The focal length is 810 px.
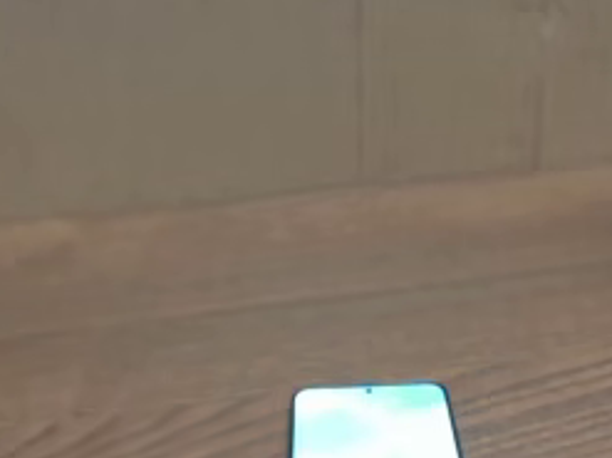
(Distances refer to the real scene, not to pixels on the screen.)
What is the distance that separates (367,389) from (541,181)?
31.2 cm

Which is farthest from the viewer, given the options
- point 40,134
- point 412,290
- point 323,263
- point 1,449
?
point 40,134

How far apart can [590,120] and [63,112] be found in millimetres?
408

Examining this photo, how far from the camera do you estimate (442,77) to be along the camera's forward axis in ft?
2.042

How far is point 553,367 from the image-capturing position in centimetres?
41.0

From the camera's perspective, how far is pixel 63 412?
1.309 feet

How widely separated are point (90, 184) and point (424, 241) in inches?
10.00

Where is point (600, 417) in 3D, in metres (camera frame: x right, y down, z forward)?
(0.141, 0.090, 0.372)

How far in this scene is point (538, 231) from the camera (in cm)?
55.5

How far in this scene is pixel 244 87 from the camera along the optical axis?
60.3cm

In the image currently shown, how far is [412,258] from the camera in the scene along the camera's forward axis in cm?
52.6

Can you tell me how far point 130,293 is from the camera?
1.652 ft

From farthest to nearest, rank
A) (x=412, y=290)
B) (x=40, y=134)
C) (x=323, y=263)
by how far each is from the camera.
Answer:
(x=40, y=134)
(x=323, y=263)
(x=412, y=290)

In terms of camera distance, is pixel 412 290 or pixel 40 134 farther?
pixel 40 134

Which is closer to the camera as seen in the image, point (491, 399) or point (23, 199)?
point (491, 399)

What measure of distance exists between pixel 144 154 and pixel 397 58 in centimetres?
20.1

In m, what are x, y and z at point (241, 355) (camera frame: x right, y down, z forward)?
(-0.035, 0.069, 0.437)

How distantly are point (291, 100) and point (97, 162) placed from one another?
0.493ft

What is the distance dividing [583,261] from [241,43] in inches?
11.12

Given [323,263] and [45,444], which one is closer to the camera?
[45,444]

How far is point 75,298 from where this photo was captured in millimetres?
503

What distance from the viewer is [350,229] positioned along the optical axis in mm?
574

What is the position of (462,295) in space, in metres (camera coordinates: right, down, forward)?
(0.094, 0.041, 0.480)
